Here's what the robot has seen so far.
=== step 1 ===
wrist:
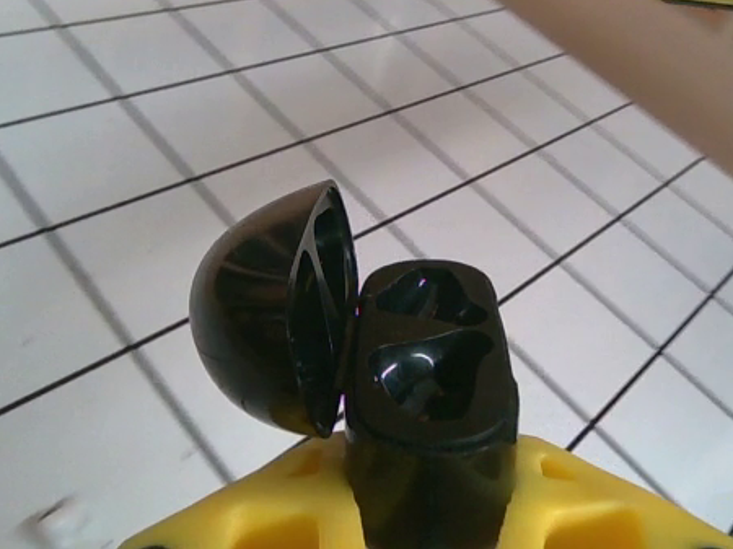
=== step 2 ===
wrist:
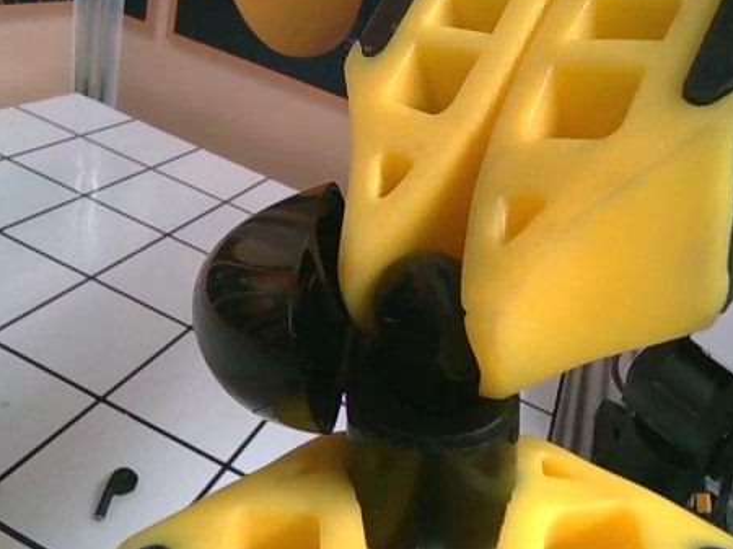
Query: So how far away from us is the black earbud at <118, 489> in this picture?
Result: Roughly 39.4 centimetres.
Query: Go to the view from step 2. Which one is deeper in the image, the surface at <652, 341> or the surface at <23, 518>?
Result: The surface at <23, 518>.
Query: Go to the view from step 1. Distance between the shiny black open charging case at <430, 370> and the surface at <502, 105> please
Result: Roughly 58.6 centimetres.
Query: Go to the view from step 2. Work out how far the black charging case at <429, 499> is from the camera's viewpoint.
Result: Roughly 7.0 centimetres.
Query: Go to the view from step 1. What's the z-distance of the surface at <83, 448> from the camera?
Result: Roughly 32.7 centimetres.
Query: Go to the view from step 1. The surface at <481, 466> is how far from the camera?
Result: Roughly 6.9 centimetres.
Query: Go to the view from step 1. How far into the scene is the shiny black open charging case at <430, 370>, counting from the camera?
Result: Roughly 8.3 centimetres.
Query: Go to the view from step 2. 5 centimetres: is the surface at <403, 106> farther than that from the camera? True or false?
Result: True.
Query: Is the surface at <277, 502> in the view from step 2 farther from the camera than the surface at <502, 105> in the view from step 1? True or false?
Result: False.
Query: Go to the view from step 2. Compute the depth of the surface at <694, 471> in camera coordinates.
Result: Roughly 43.9 centimetres.
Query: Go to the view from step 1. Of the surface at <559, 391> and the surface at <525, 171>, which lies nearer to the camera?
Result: The surface at <559, 391>.
